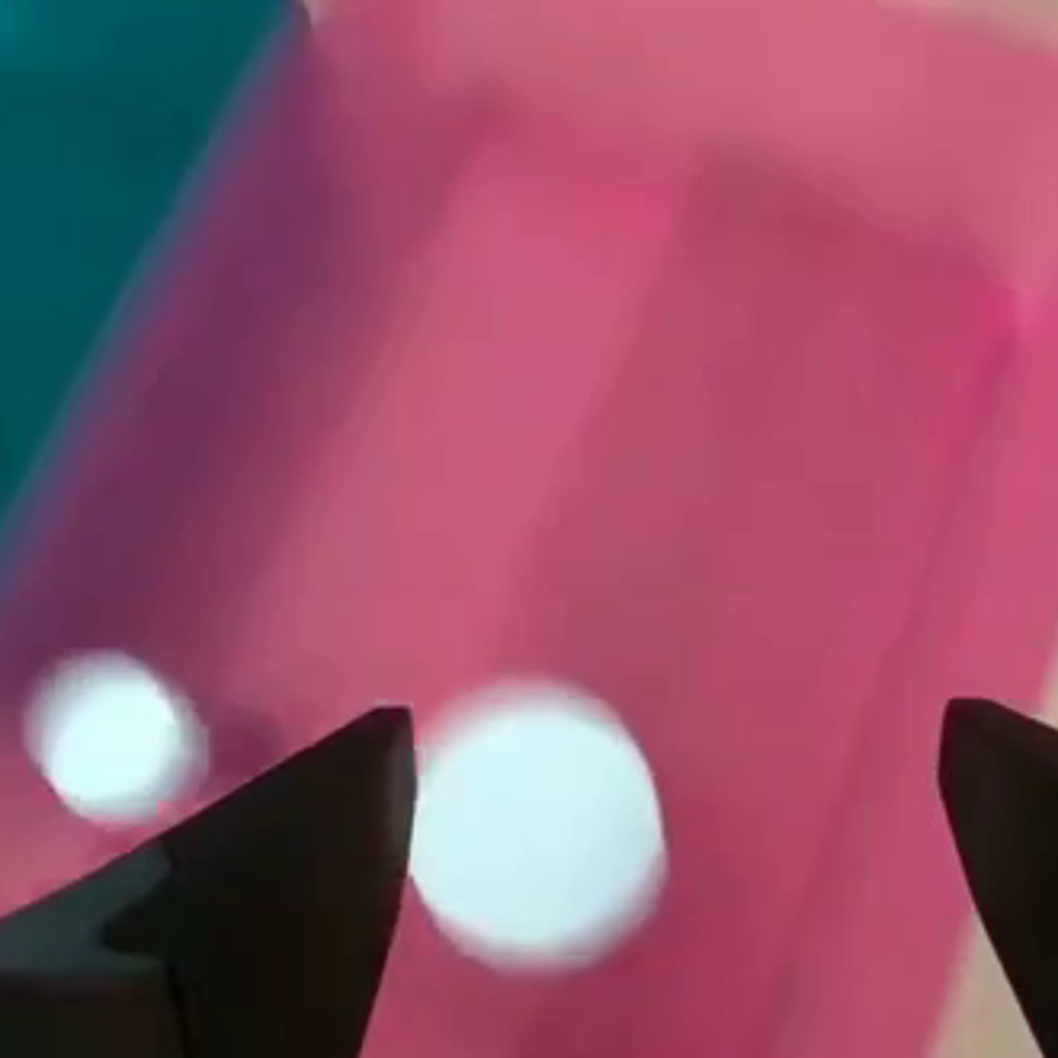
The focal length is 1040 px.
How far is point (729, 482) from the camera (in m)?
0.264
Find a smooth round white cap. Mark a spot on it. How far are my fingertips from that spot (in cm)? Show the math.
Where the fingertips would meet: pixel (673, 749), depth ≈ 11.0 cm
Smooth round white cap: pixel (113, 732), depth ≈ 18.5 cm
Forward = object depth − fingertip depth = 18.5 − 11.0 = 7.5 cm
Right of the fingertips ≈ -9.3 cm
Down from the fingertips ≈ 1.0 cm
Straight-line distance = √(forward² + right² + down²) = √(7.5² + (-9.3)² + 1.0²) = 12.0 cm
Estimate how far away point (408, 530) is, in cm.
26.2
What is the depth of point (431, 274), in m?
0.275
